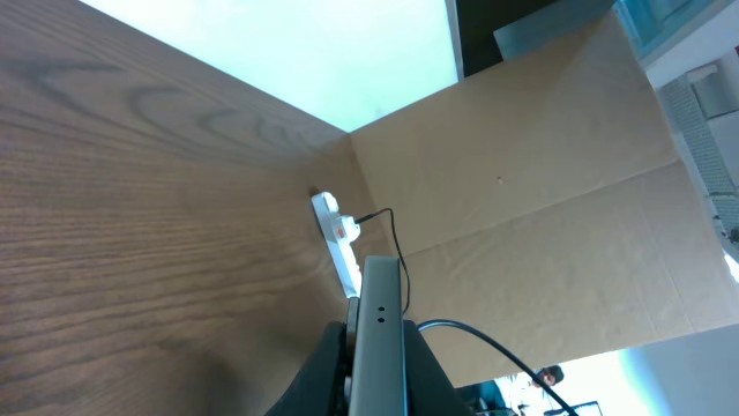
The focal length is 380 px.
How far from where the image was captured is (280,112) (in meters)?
0.736

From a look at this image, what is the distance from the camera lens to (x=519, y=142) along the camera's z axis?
994 millimetres

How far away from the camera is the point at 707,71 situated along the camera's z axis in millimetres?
2580

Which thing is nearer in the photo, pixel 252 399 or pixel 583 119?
pixel 252 399

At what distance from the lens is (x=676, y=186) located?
888mm

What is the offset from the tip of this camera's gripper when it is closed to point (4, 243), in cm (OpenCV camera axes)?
(-23.7, -1.1, 14.4)

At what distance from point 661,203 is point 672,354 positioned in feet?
9.334

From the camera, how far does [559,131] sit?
3.152 feet

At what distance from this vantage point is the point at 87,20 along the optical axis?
1.211 feet

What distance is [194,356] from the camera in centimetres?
34.3

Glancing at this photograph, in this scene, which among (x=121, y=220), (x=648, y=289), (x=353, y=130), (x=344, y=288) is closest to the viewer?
(x=121, y=220)

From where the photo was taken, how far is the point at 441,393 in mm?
61

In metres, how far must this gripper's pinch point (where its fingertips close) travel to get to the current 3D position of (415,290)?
1.044

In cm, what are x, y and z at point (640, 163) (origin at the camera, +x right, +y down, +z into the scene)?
(65.5, -10.9, 91.0)

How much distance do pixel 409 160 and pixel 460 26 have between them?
0.419m

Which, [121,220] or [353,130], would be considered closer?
[121,220]

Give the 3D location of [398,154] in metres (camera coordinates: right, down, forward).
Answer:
(0.077, -0.159, 1.107)

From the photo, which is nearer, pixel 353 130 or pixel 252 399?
pixel 252 399

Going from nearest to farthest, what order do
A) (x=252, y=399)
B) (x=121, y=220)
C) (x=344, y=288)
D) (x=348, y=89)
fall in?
(x=121, y=220) → (x=252, y=399) → (x=344, y=288) → (x=348, y=89)

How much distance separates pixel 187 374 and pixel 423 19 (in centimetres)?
62.7

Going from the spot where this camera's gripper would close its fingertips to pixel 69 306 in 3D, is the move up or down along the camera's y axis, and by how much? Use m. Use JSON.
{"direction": "down", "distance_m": 0.036}

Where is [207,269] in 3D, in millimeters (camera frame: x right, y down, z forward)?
(-177, 66, 399)

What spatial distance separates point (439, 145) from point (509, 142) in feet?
0.618

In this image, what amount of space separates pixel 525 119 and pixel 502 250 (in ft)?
1.160

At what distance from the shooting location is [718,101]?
2.563 metres

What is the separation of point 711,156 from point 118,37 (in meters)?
3.618

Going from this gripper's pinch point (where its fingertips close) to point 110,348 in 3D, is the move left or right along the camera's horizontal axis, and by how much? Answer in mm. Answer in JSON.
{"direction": "left", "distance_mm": 195}
